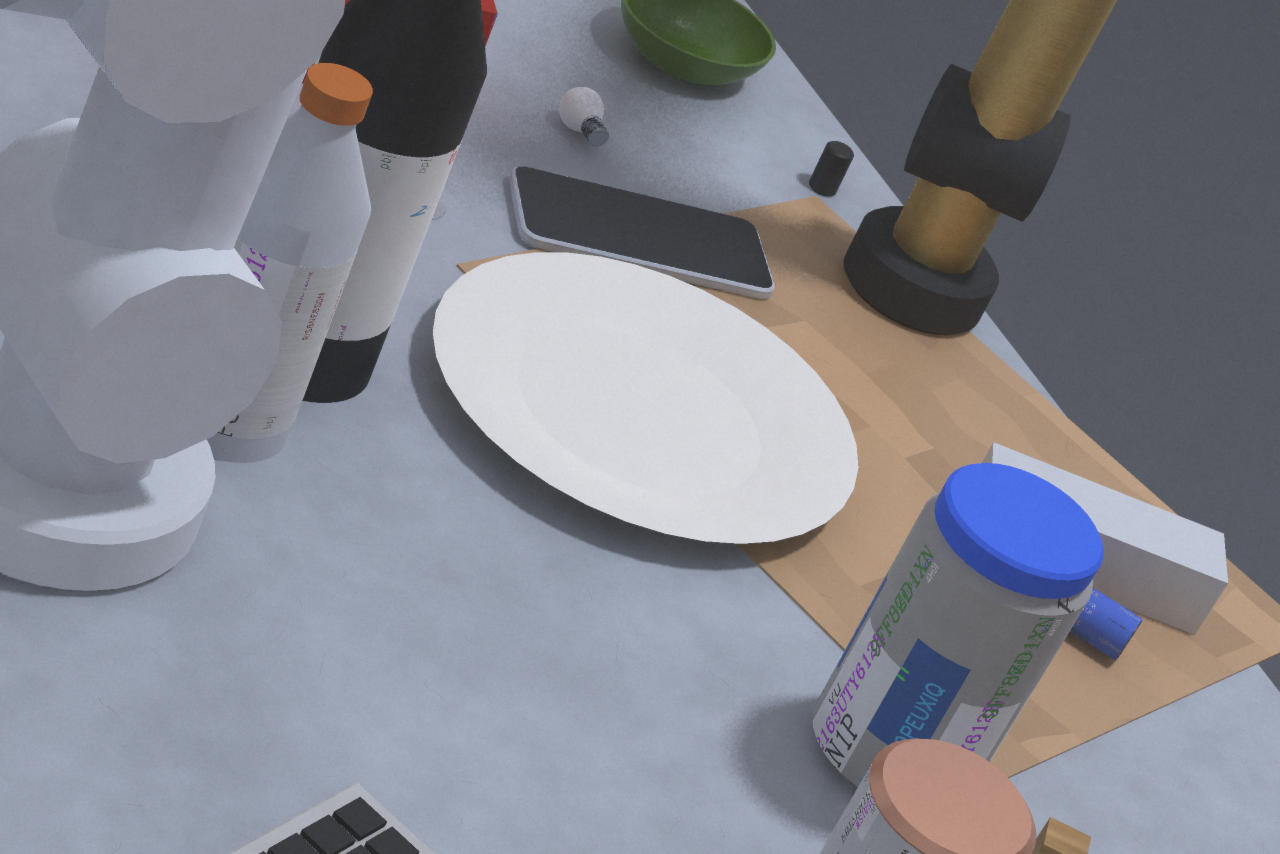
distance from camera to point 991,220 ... 1.6 m
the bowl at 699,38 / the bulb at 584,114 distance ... 0.2 m
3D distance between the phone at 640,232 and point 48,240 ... 0.5 m
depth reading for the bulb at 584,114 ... 1.6 m
